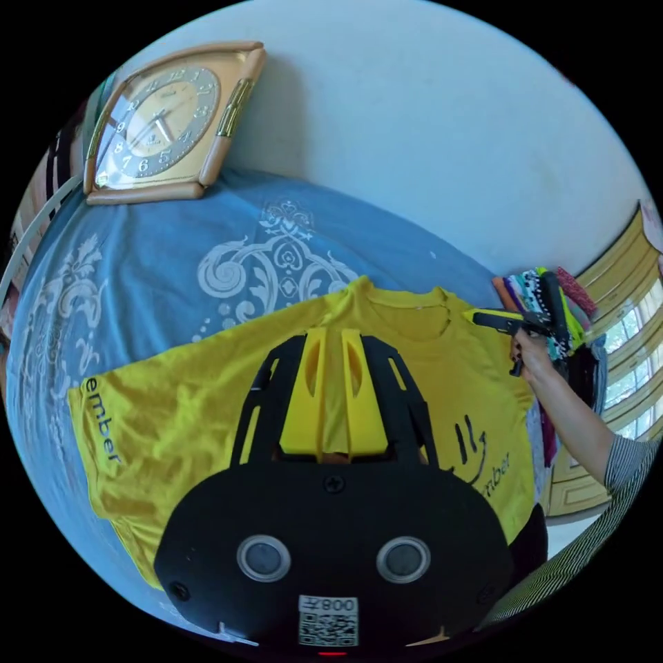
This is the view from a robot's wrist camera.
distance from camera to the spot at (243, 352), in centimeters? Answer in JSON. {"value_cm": 33.3}
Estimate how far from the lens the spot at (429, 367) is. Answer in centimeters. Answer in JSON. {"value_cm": 51.7}
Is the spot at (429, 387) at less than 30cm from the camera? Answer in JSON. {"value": false}
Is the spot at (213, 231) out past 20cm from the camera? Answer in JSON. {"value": true}
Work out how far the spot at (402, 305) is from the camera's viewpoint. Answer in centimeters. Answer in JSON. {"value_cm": 55.7}
